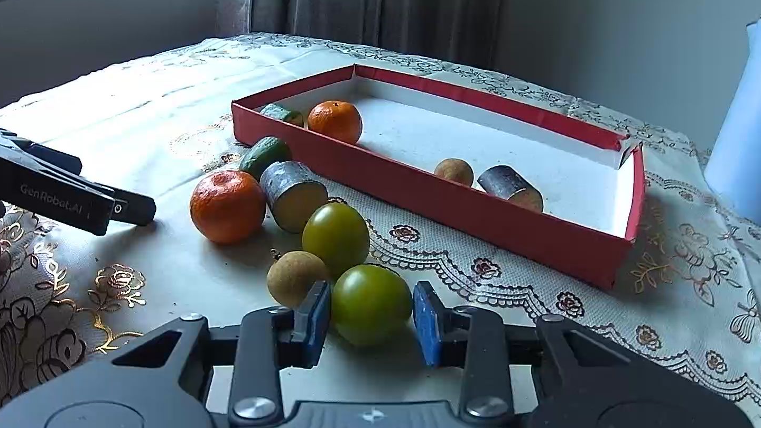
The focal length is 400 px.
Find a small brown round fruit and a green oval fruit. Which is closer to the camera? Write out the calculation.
Small brown round fruit: at (294, 273), depth ~ 15.6 cm
Green oval fruit: at (370, 299), depth ~ 13.3 cm
Comparison: 13.3 < 15.6
Closer to the camera: green oval fruit
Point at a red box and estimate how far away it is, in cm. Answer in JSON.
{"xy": [587, 254], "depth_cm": 19.5}
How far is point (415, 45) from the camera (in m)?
1.121
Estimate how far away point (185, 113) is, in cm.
38.0
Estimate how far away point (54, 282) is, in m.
0.157
